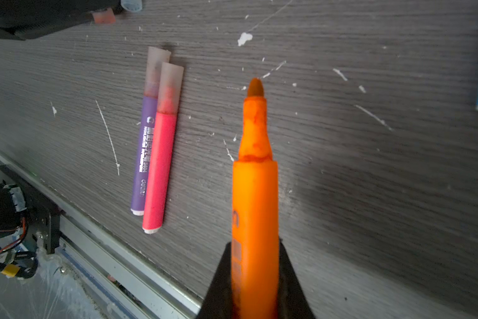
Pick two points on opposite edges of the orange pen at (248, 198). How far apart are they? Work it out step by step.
Actual span ~ 1.4 cm
Opposite edges: (232, 198), (278, 198)
Apparent span = 278 - 232 = 46 px
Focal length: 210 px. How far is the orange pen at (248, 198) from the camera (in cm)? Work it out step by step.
Depth = focal length * actual span / apparent span = 210 * 1.4 / 46 = 6.4 cm
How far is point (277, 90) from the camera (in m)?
0.131
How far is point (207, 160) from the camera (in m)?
0.159
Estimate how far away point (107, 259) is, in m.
0.232
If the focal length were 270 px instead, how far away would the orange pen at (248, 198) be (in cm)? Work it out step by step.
Depth = focal length * actual span / apparent span = 270 * 1.4 / 46 = 8.2 cm
